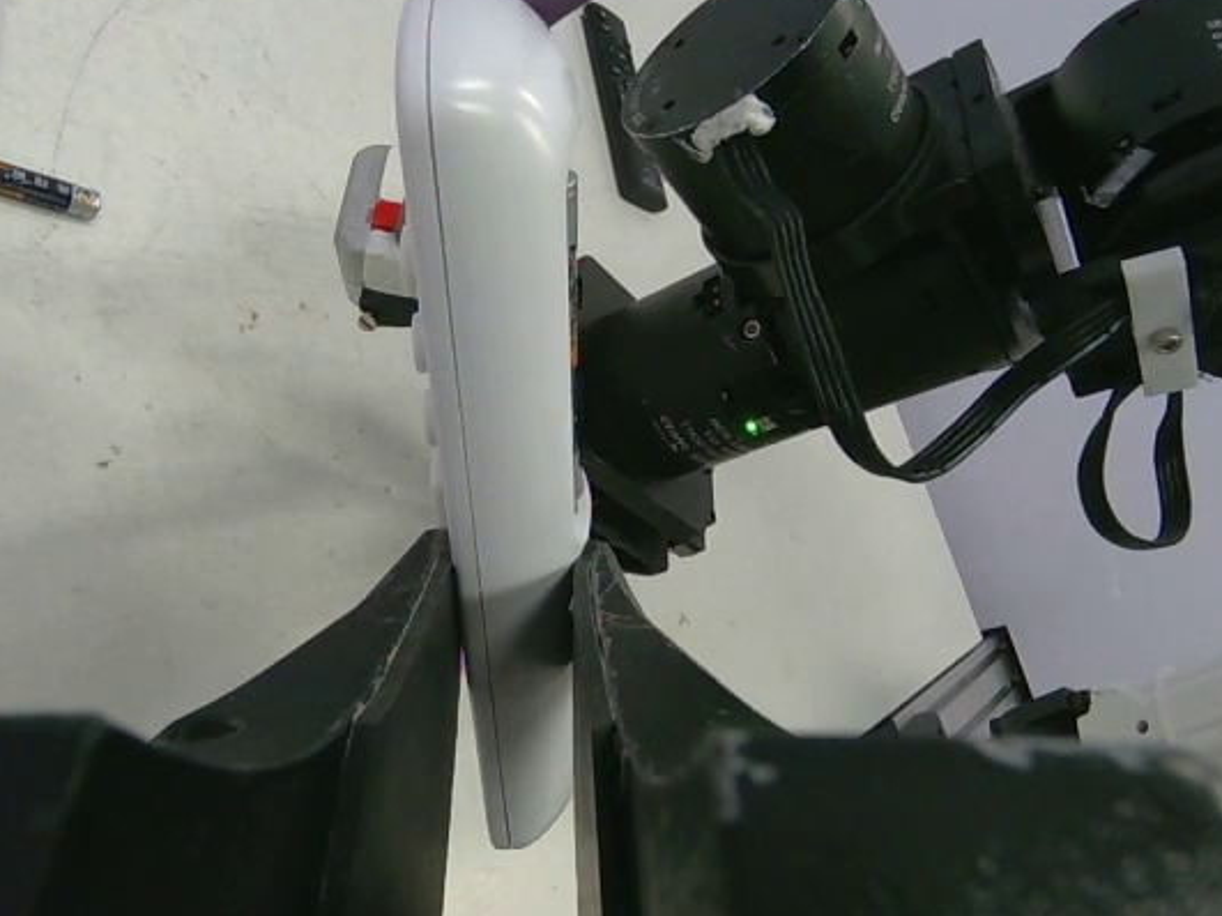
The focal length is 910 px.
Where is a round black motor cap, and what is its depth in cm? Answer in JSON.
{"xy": [749, 54], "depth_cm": 18.5}
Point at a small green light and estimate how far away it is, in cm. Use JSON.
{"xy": [753, 426], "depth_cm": 25.7}
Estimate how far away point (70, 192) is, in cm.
29.0
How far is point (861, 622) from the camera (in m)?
0.61
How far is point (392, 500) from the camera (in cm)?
35.8
